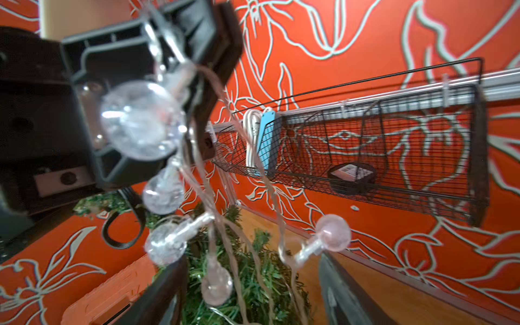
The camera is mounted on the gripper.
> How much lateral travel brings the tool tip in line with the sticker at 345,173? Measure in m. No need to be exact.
Right 0.17 m
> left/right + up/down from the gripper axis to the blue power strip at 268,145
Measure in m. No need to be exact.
Right 0.03 m, down 0.09 m
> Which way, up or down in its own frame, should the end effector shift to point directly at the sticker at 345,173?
Down
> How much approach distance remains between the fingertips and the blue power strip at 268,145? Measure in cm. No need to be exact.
36 cm
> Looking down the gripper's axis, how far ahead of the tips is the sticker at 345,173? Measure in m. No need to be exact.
0.24 m
